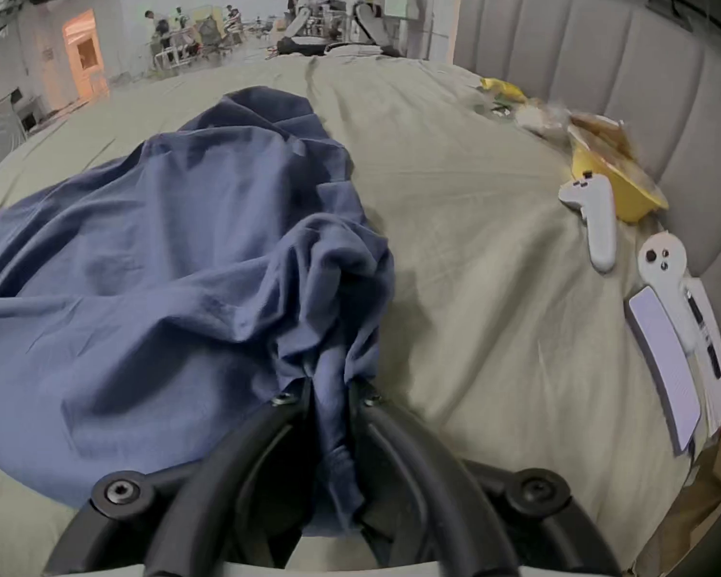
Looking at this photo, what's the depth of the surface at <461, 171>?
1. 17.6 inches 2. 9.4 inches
2. 9.4 inches
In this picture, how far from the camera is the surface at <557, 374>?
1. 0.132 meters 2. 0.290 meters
1. 0.132 meters
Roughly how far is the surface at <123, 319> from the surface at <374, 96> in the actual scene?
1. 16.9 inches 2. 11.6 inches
1. 16.9 inches
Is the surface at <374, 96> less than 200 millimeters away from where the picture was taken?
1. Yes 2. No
2. No
